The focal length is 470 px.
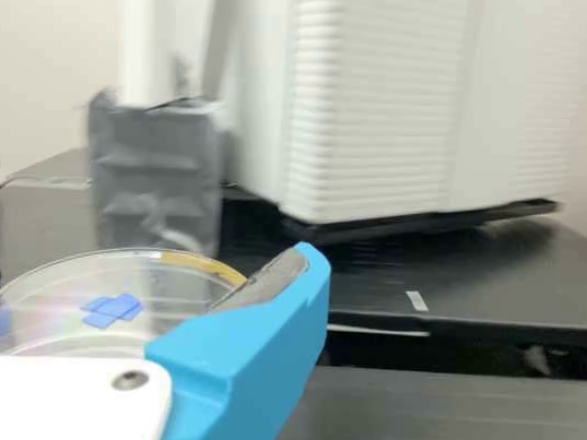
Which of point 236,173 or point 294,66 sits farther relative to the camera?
point 236,173

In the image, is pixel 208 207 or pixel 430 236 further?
pixel 430 236

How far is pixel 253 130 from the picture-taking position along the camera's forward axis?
385 mm

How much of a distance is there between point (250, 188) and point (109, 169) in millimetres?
113

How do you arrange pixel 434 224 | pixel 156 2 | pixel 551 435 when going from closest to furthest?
1. pixel 551 435
2. pixel 156 2
3. pixel 434 224

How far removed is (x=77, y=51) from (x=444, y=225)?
0.654 meters

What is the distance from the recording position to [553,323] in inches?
11.76

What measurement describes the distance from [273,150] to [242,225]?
109 millimetres

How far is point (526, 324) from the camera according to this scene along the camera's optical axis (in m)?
0.296

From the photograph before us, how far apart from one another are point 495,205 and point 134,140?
1.018ft

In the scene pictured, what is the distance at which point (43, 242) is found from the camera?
0.383 m

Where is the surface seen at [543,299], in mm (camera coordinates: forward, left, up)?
(330, -169, -54)

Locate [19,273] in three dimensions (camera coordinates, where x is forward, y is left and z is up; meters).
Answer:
(0.330, 0.189, -0.037)

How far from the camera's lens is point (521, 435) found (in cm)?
19.9

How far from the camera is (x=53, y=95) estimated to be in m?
0.781

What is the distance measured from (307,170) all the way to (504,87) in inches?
7.21

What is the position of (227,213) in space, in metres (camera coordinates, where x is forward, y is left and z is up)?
(0.479, 0.066, 0.007)

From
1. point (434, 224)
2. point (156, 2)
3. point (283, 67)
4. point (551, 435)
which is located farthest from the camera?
point (434, 224)

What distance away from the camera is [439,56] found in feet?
1.116

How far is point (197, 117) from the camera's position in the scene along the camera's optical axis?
0.329 metres

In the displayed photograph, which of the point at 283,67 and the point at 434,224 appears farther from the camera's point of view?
the point at 434,224

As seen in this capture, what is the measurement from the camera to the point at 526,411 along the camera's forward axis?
21.2 cm

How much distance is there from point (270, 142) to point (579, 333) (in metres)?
0.239
